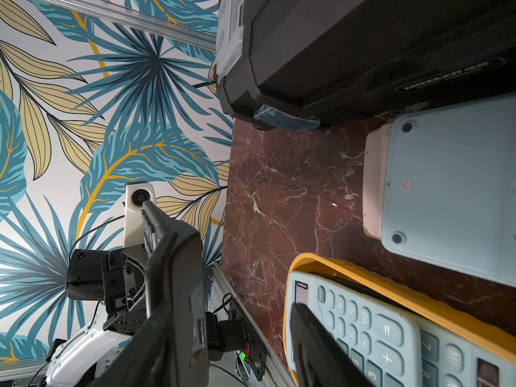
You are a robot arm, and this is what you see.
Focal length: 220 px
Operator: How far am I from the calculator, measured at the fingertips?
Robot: 0.176 m.
